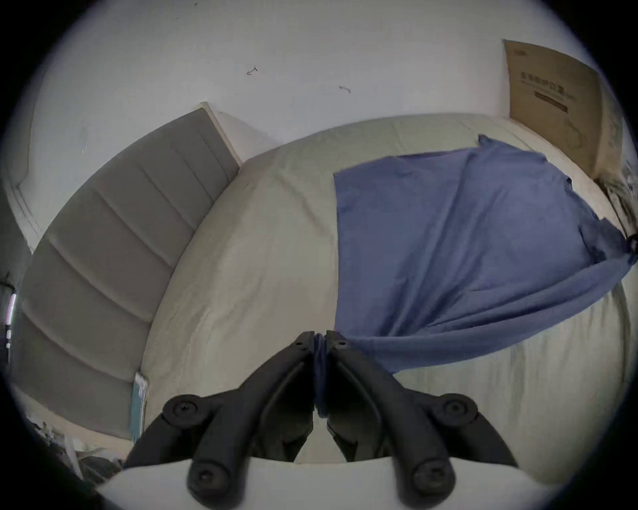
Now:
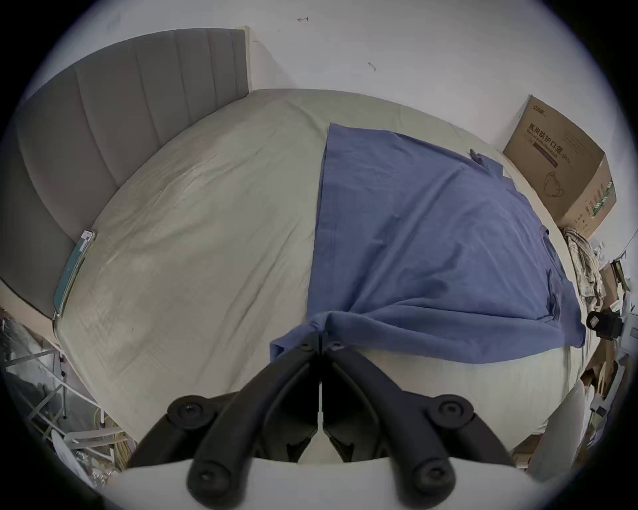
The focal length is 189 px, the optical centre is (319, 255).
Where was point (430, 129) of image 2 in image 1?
[433, 137]
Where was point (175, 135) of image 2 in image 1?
[184, 250]
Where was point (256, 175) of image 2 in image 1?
[267, 317]
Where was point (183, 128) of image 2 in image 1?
[189, 239]
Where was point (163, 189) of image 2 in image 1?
[191, 336]
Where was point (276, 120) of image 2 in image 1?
[270, 210]
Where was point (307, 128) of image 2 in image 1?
[304, 214]
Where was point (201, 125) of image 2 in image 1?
[204, 231]
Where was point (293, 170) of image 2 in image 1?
[301, 302]
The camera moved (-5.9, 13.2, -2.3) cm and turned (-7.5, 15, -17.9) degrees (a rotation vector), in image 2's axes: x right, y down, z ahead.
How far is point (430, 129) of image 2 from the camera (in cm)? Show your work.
In image 1: (433, 137)
Lens distortion: too large to triangulate
Depth: about 47.5 cm
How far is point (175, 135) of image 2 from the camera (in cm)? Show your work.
In image 1: (184, 250)
Lens distortion: too large to triangulate
Depth: about 35.6 cm
